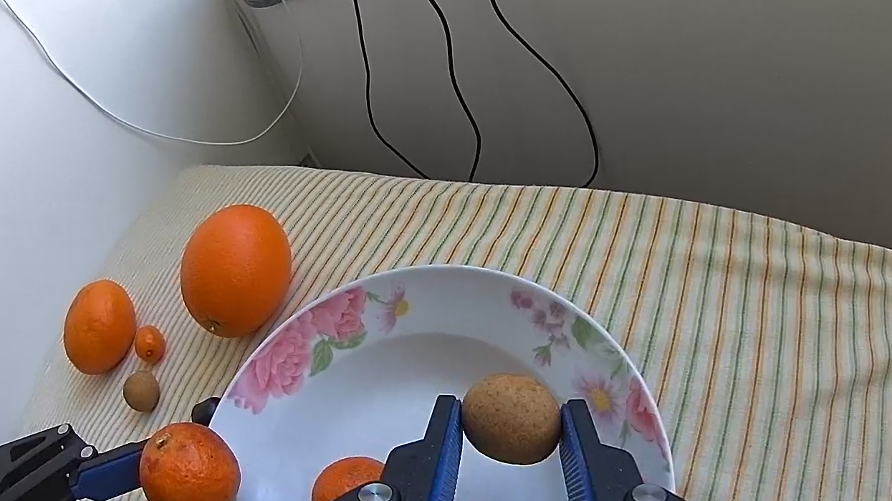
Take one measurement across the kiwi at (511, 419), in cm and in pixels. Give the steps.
Actual size ≈ 2.4 cm
Opposite edges: (511, 373), (511, 463)
Apparent size = 463 - 373 = 90 px
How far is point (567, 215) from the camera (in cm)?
22.1
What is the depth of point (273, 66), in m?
0.44
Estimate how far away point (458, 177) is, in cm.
46.5
